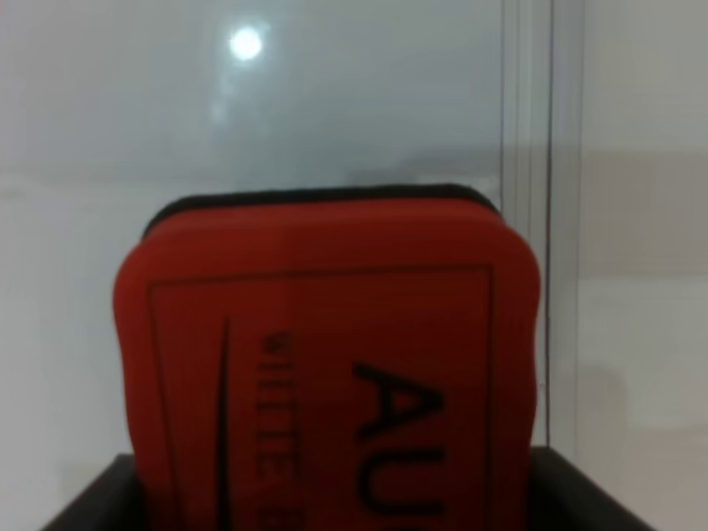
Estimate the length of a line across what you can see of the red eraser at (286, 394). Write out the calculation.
True span ≈ 4.9 cm
Edge pixels: (125, 394), (535, 394)
Span in pixels = 535 − 125 = 410 px
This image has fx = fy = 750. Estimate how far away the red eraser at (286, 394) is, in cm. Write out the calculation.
Depth = focal length × true span / span in pixels = 750 × 4.9 / 410 = 9.0 cm
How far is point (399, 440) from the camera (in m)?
0.092
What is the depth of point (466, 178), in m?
0.185
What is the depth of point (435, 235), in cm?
8.6
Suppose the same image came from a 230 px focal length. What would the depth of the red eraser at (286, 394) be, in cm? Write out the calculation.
Depth = focal length × true span / span in pixels = 230 × 4.9 / 410 = 2.7 cm
